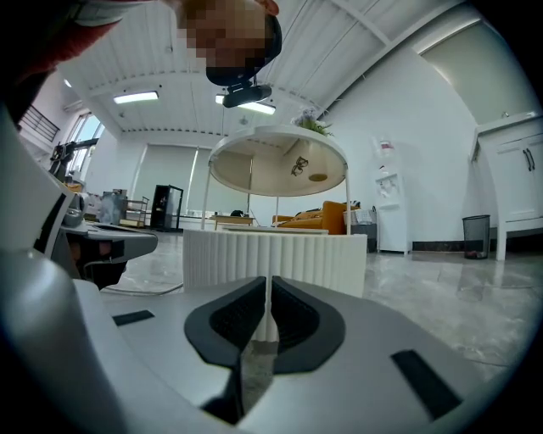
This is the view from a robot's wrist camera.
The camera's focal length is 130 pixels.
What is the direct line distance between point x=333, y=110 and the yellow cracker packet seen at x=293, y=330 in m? I don't see the yellow cracker packet anywhere in the frame.
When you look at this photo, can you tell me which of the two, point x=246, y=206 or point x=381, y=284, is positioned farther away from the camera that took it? Point x=246, y=206 is farther.
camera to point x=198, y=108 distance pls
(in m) I'd estimate 2.23 m.
